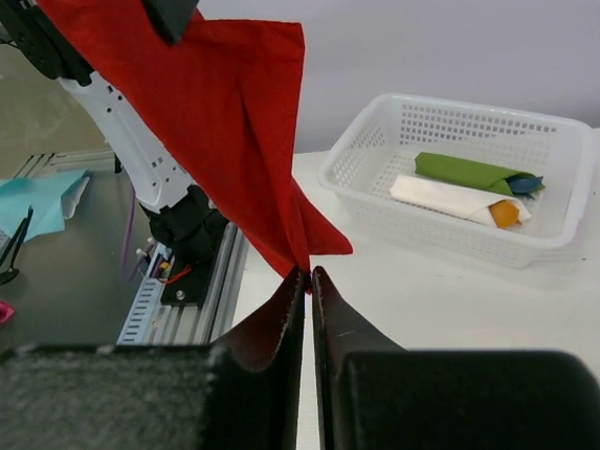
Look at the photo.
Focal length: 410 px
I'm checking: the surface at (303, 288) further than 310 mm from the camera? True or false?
false

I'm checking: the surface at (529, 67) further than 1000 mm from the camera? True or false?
false

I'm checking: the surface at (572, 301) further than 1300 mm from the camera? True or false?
false

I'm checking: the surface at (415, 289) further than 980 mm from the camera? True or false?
false

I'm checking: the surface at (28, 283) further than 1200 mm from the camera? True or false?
false

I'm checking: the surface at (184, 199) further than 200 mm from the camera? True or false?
true

